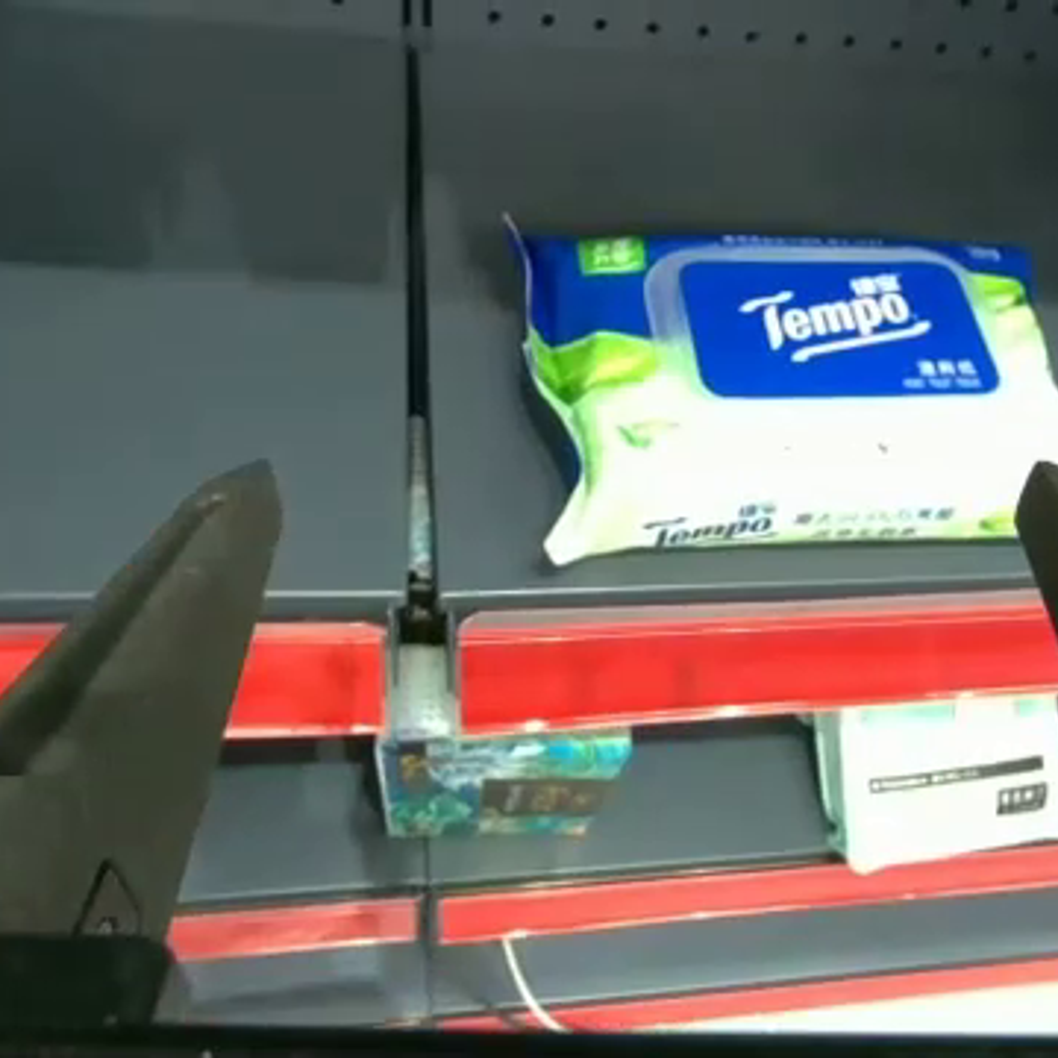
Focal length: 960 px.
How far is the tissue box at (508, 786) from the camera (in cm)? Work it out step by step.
Physical size: about 13.2 cm
Edge pixels: (384, 792), (613, 781)
Size in pixels = sqrt((613 - 384)^2 + (792 - 781)^2) = 229 px
Distance from the camera = focal length * physical size / size in pixels = 960 * 13.2 / 229 = 55.3 cm
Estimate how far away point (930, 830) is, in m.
0.663
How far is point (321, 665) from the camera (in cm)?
28.3
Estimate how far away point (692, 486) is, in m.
0.278
